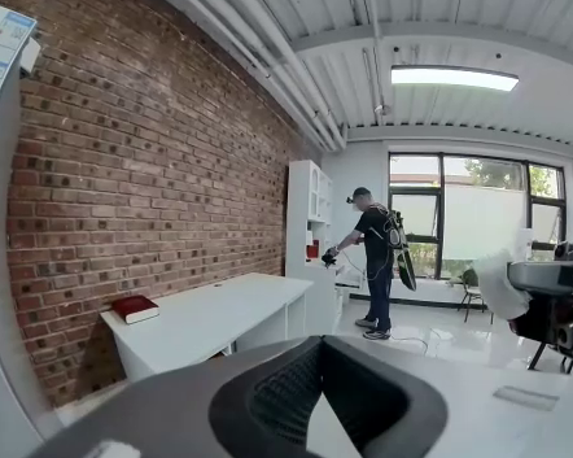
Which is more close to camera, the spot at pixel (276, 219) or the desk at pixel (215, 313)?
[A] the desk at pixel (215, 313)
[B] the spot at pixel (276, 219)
A
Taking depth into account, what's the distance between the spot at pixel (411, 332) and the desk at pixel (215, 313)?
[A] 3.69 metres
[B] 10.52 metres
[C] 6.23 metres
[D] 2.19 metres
D
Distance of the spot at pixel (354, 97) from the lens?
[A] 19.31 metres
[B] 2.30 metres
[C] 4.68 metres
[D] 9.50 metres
B
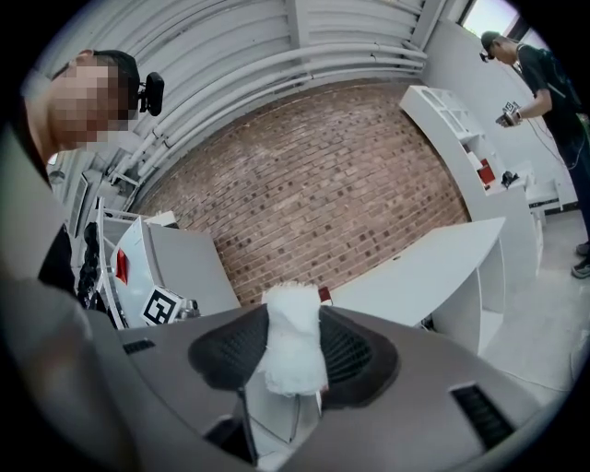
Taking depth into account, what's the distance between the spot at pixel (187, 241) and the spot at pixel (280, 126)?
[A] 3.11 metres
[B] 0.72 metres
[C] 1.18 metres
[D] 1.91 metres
C
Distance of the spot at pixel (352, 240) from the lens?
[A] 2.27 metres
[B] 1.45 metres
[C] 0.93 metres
C
